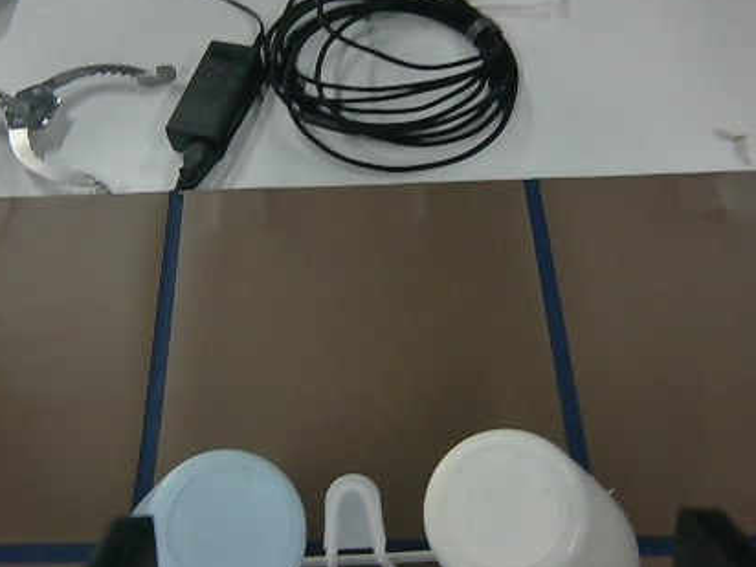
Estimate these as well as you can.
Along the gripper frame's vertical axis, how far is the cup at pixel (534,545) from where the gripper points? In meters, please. down: 0.065
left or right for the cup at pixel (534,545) right
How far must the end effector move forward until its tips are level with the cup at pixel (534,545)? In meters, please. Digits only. 0.121
